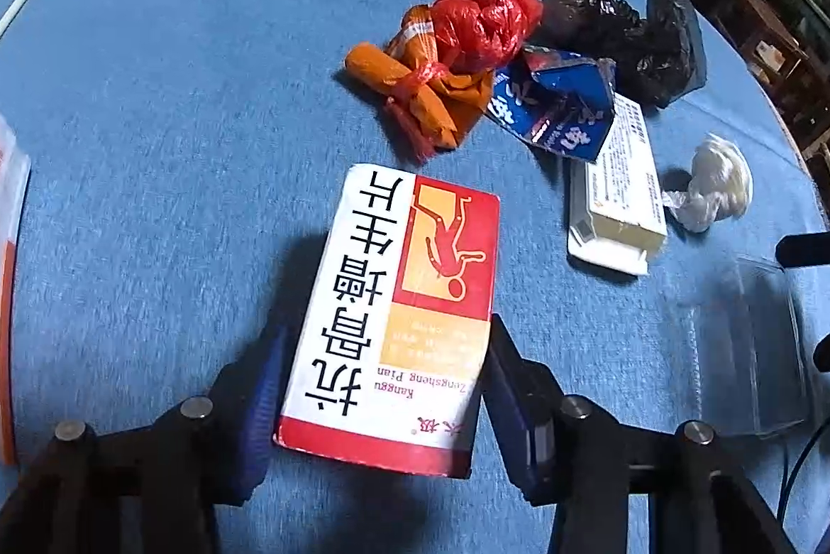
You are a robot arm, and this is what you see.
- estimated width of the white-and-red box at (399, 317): 42 millimetres.
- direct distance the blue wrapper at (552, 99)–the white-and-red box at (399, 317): 164 millimetres.
